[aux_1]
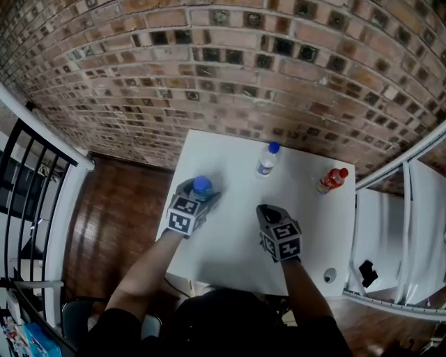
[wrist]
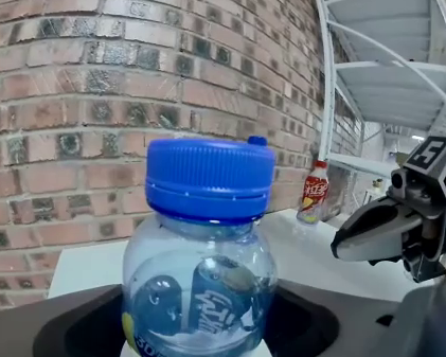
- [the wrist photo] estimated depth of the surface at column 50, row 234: 0.201 m
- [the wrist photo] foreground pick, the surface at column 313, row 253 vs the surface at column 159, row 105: the surface at column 159, row 105
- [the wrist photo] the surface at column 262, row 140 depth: 0.265 m
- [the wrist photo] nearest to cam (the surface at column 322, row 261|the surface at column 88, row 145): the surface at column 88, row 145
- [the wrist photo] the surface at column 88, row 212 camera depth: 0.251 m
